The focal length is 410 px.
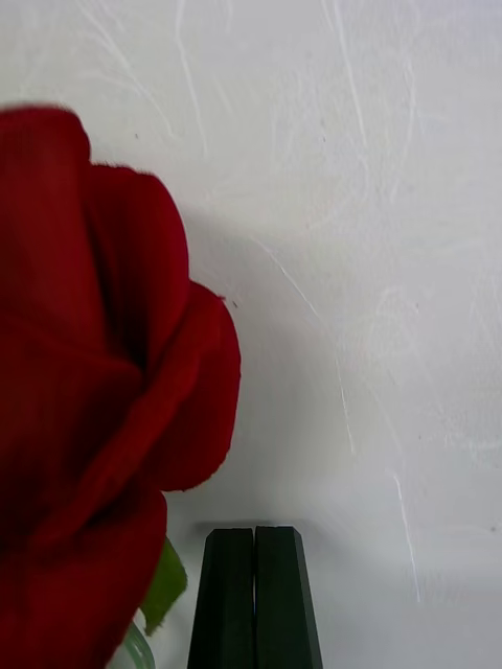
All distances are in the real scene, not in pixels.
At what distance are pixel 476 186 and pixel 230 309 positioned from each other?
0.189 ft

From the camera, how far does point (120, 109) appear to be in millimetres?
89

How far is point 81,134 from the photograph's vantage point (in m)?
0.09

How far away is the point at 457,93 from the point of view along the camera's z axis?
0.08 metres

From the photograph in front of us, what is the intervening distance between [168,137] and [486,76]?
6.5 centimetres

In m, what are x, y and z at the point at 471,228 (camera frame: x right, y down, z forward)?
(0.047, -0.022, 0.085)

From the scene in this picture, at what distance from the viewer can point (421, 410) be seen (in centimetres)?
9.4

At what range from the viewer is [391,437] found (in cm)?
9.6

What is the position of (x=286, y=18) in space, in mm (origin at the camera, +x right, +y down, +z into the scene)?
(8, -64, 82)

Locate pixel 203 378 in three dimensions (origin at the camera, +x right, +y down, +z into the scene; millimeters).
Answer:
(-9, 9, 90)

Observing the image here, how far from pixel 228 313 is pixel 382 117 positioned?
0.169ft

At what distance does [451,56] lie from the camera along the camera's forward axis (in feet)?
0.26

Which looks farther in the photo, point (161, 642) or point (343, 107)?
point (161, 642)

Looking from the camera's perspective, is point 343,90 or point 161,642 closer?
point 343,90

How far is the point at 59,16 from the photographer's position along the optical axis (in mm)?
87

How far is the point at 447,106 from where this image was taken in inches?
3.20

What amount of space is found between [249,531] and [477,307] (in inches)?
2.87

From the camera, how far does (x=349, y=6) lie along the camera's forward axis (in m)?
0.08

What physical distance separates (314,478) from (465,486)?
3.6cm
